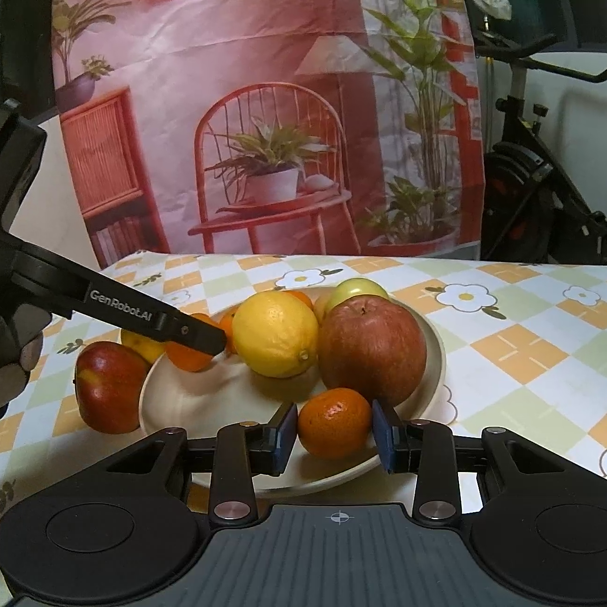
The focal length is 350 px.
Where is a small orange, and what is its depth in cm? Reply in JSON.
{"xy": [334, 422], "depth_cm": 12.9}
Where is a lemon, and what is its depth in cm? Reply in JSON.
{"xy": [275, 329], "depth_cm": 20.1}
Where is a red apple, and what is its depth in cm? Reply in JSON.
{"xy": [109, 371], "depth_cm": 18.9}
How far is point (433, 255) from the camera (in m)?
1.149
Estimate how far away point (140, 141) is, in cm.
67.8
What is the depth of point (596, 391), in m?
0.178
